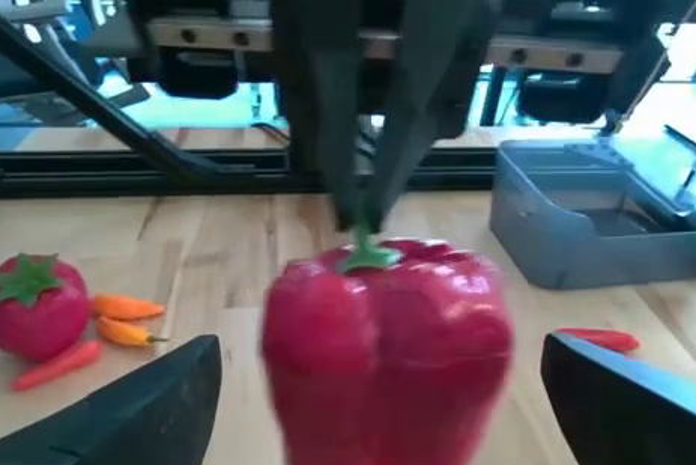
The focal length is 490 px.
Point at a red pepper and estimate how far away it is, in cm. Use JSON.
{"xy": [387, 339], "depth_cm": 10.7}
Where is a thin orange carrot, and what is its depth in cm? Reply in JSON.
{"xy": [127, 333], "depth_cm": 34.6}
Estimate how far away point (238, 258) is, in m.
0.44
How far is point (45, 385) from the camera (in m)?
0.32
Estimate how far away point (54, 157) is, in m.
0.53
